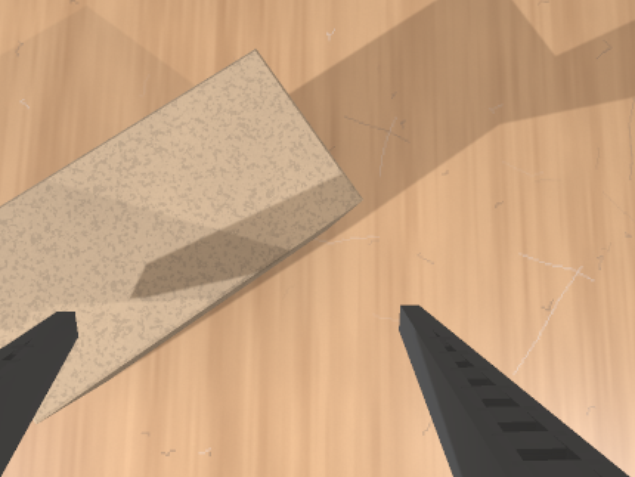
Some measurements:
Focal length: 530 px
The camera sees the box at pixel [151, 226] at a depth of 0.135 m.
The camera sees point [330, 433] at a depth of 0.203 m.
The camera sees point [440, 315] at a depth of 0.214 m.
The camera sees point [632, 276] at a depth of 0.227 m.
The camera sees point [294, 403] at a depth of 0.203 m.
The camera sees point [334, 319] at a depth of 0.208 m.
